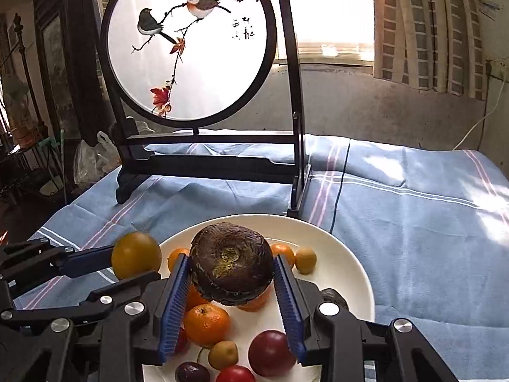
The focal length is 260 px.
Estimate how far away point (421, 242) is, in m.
0.268
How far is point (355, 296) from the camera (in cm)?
21.2
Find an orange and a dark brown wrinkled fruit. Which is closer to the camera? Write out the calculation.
Orange: at (206, 324), depth ≈ 20.2 cm
Dark brown wrinkled fruit: at (229, 257), depth ≈ 11.2 cm
Compare the depths: 11.2 < 20.2
Answer: dark brown wrinkled fruit
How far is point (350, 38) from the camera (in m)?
0.761
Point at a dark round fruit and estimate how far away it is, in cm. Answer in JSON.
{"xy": [193, 377], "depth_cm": 16.7}
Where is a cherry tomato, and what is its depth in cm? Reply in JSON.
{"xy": [236, 380], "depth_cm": 15.9}
